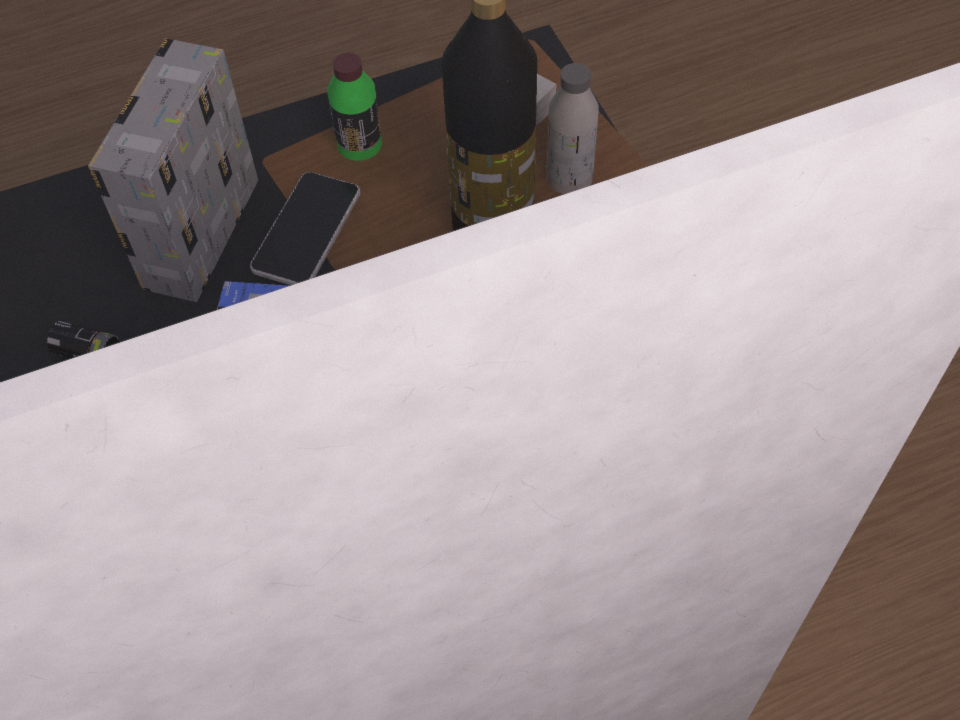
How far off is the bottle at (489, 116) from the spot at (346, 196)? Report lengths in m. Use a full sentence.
Between the spot at (346, 196) and the bottle at (489, 116), the distance is 0.27 m.
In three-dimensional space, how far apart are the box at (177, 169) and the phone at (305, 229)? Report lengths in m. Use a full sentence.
The real-world distance between the box at (177, 169) and the phone at (305, 229) is approximately 0.18 m.
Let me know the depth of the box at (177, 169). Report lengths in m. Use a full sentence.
The box at (177, 169) appears at a camera distance of 1.15 m.
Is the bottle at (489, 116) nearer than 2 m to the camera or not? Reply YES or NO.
YES.
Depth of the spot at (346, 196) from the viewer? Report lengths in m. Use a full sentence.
Looking through the camera, the spot at (346, 196) is about 1.32 m away.
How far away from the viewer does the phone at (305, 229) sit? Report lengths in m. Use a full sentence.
The phone at (305, 229) appears at a camera distance of 1.30 m.
